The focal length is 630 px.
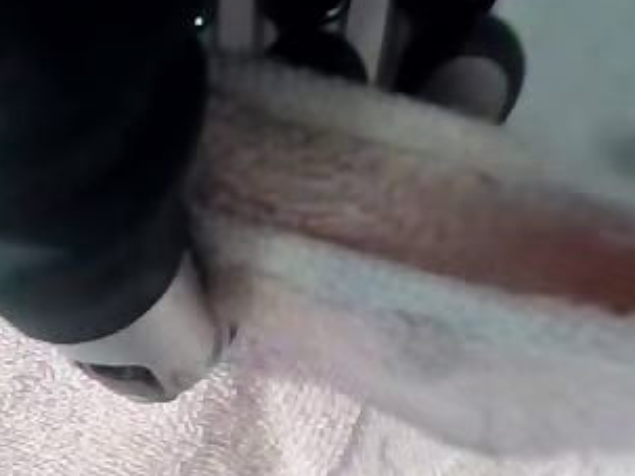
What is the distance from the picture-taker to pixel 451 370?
0.436 feet

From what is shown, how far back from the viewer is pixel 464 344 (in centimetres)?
12.8

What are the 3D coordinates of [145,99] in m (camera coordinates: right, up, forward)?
(-0.015, 0.012, 0.057)

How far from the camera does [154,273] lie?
3.09 inches

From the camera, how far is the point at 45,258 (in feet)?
0.223

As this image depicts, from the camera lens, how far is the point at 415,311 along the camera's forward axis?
0.119 metres

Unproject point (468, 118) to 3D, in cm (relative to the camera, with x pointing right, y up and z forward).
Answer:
(2.5, 2.0, 12.3)

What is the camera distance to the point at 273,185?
0.344ft

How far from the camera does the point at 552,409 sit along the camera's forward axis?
0.145 metres

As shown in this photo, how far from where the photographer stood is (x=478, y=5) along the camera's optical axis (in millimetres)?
126

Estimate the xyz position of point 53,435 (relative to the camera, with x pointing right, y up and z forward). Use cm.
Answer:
(-4.8, -3.6, 10.7)

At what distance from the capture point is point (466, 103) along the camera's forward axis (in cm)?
13.0
